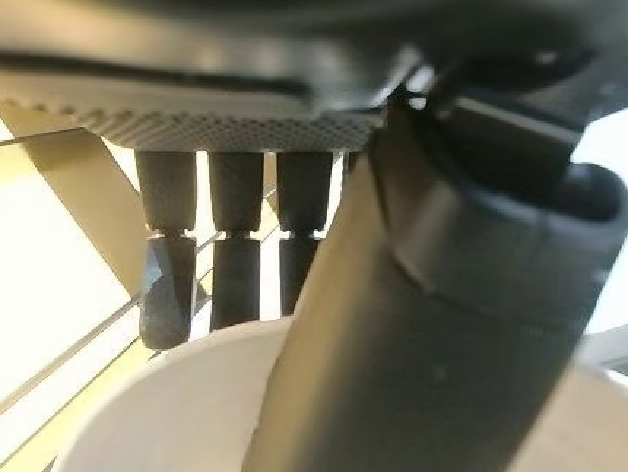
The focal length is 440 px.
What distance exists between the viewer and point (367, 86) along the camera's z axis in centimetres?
6.0

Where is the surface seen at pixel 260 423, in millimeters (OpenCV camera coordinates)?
(-10, 35, 81)

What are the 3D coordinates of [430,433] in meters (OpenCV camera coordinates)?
(0.016, 0.027, 0.060)

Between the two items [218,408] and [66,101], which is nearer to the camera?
[66,101]

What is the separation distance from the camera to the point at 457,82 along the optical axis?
0.05m

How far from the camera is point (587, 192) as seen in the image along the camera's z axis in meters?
0.05

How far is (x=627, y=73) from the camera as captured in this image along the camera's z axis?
0.05 m

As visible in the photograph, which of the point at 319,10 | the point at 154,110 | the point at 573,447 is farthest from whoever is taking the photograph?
the point at 573,447

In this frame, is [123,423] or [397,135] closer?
[397,135]

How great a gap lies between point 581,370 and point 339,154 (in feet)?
0.25

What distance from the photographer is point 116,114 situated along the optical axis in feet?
0.23

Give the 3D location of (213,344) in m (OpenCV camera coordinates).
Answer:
(-0.028, 0.031, 0.121)

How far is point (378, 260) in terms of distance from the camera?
5.5cm

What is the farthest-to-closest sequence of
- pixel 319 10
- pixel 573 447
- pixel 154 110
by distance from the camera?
1. pixel 573 447
2. pixel 154 110
3. pixel 319 10

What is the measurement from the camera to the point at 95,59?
0.05 metres

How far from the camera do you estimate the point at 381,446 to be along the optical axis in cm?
6.2

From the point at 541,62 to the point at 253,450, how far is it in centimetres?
7.6

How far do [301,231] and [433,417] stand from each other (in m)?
0.08

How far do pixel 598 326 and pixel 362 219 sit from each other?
181 millimetres

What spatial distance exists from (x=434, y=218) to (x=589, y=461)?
0.12 meters

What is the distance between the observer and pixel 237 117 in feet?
0.24

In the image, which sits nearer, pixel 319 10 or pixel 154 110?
pixel 319 10

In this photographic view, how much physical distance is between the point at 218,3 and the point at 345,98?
0.02 m
